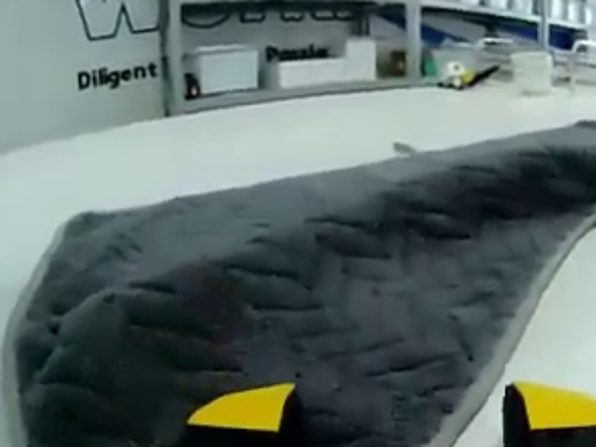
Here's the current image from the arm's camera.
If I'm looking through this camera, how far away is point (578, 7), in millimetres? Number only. 3321
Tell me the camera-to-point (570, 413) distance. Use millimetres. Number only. 76
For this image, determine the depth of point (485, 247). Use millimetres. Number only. 198
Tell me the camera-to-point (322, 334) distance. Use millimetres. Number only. 158
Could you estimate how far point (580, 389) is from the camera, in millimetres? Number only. 115
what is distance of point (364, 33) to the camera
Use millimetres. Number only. 3019
